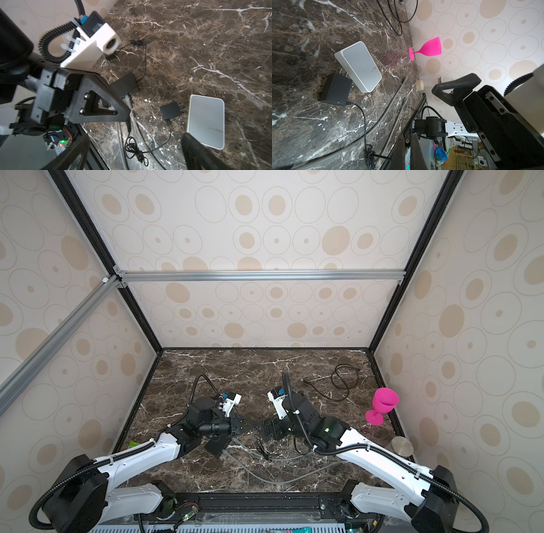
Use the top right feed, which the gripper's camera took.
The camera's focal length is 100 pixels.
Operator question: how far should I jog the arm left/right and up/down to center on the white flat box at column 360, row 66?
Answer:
Left by 0.103 meters / up by 0.026 meters
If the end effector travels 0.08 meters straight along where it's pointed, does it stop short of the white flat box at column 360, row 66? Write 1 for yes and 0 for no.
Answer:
1
